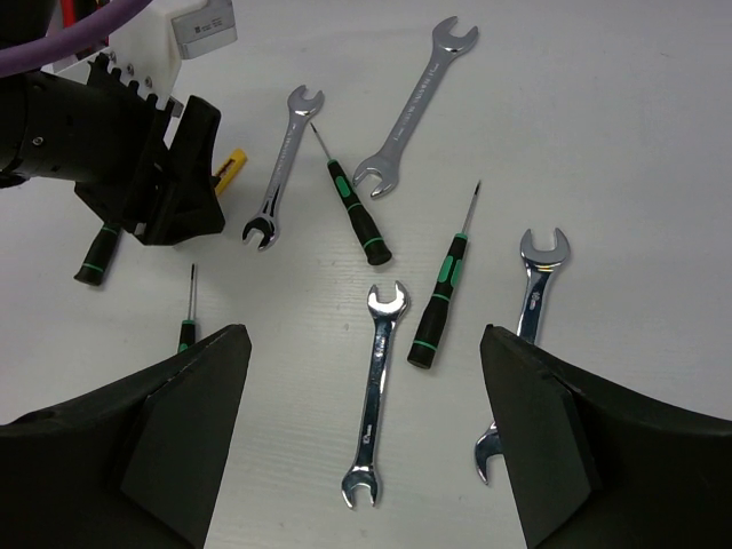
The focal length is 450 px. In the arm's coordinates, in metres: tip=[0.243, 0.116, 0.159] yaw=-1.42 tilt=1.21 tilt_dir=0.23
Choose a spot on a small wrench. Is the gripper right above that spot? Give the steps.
Small wrench: at (376, 390)
Spot straight below the gripper: (415, 385)
Gap right in the picture: about -0.025 m
Gap up in the picture: about -0.003 m
Picture right, in the arm's axes = (cos(yaw), sin(yaw)) = (cos(-1.42), sin(-1.42)) = (0.150, -0.989)
Picture up, in the arm's axes = (-sin(yaw), cos(yaw)) = (0.989, 0.150)
Move = gap right * picture right + gap up * picture up = -0.025 * (0.150, -0.989) + (-0.003) * (0.989, 0.150) = (-0.007, 0.024) m
Target = tip + move = (0.243, 0.116) + (-0.007, 0.024) = (0.236, 0.140) m
Length of the move = sqrt((-0.007)^2 + 0.024^2) = 0.025 m
Lined up (within 0.02 m)? 0.025 >= 0.02, so no
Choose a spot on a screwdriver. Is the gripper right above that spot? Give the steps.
Screwdriver: at (440, 297)
Spot straight below the gripper: (415, 385)
Gap right in the picture: about 0.021 m
Gap up in the picture: about 0.056 m
Picture right, in the arm's axes = (cos(yaw), sin(yaw)) = (cos(-1.42), sin(-1.42)) = (0.150, -0.989)
Picture up, in the arm's axes = (-sin(yaw), cos(yaw)) = (0.989, 0.150)
Move = gap right * picture right + gap up * picture up = 0.021 * (0.150, -0.989) + 0.056 * (0.989, 0.150) = (0.059, -0.012) m
Target = tip + move = (0.243, 0.116) + (0.059, -0.012) = (0.302, 0.104) m
Length of the move = sqrt(0.059^2 + (-0.012)^2) = 0.060 m
Lined up (within 0.02 m)? 0.060 >= 0.02, so no
